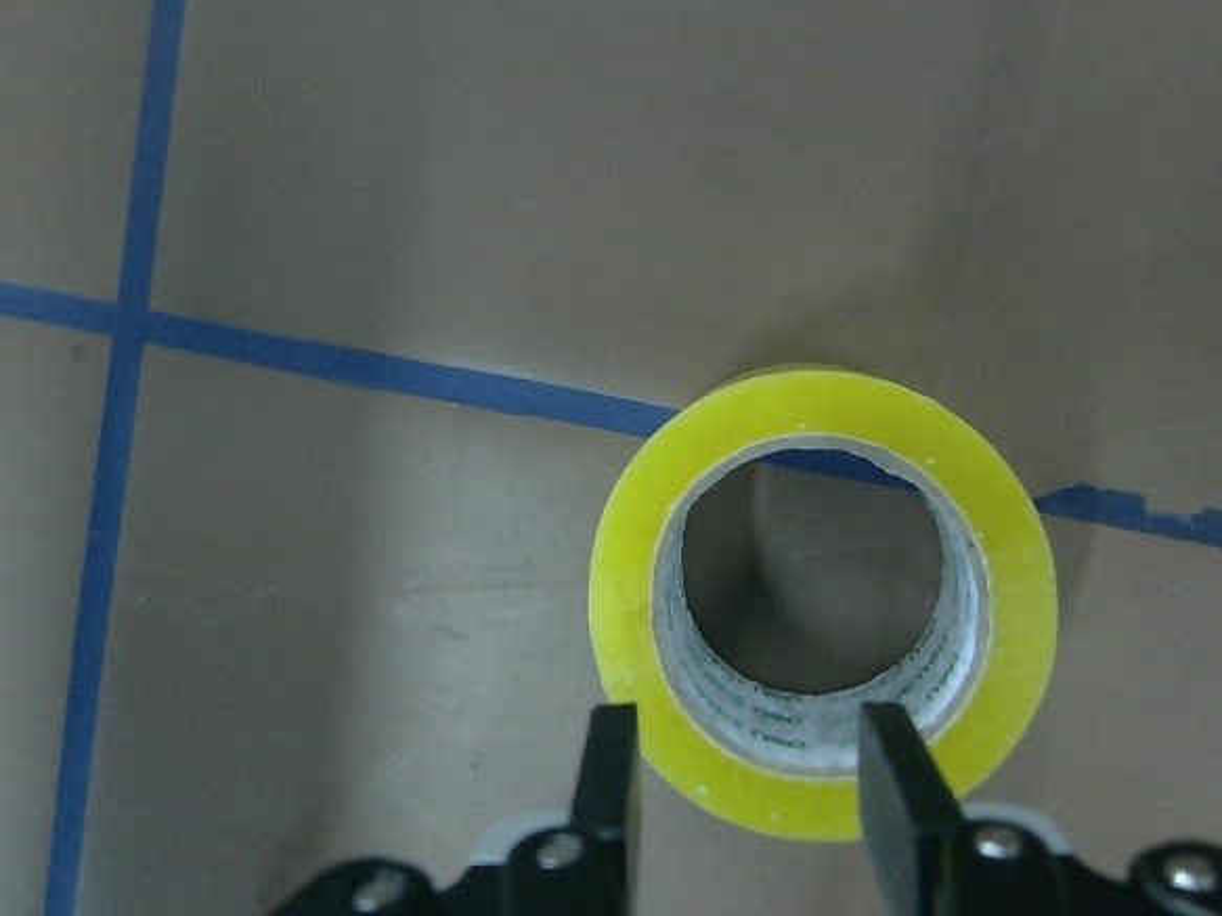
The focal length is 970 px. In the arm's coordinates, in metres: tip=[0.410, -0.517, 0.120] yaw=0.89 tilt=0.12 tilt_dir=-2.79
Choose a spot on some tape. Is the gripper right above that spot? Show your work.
Tape: pixel (757, 753)
Going straight down, the gripper lands at: (761, 605)
Offset right in the picture ~ -0.001 m
Offset up in the picture ~ -0.026 m
Picture right, in the arm's axes = (cos(yaw), sin(yaw)) = (cos(0.89), sin(0.89)) = (0.629, 0.777)
Picture up, in the arm's axes = (-sin(yaw), cos(yaw)) = (-0.777, 0.629)
Move = offset right * picture right + offset up * picture up = -0.001 * (0.629, 0.777) + (-0.026) * (-0.777, 0.629) = (0.020, -0.017) m
Target = tip + move = (0.410, -0.517) + (0.020, -0.017) = (0.430, -0.534) m
Distance to move = sqrt(0.020**2 + (-0.017)**2) = 0.026 m
Lined up (within 0.02 m)? 0.026 >= 0.02, so no
